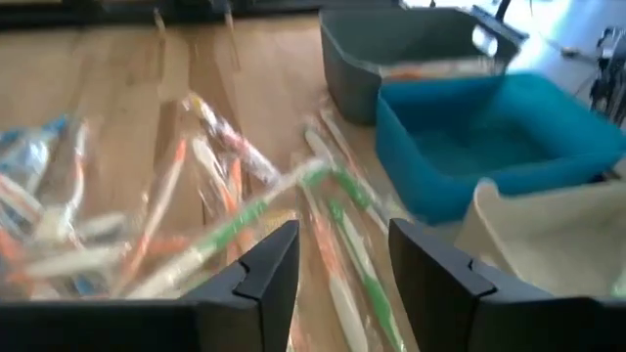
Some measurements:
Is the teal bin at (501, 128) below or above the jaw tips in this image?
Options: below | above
above

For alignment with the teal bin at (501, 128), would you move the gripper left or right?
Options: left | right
right

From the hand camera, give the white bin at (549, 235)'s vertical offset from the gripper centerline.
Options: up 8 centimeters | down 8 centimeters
down 8 centimeters

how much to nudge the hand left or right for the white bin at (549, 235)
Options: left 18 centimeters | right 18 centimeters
right 18 centimeters

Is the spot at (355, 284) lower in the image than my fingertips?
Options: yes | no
yes

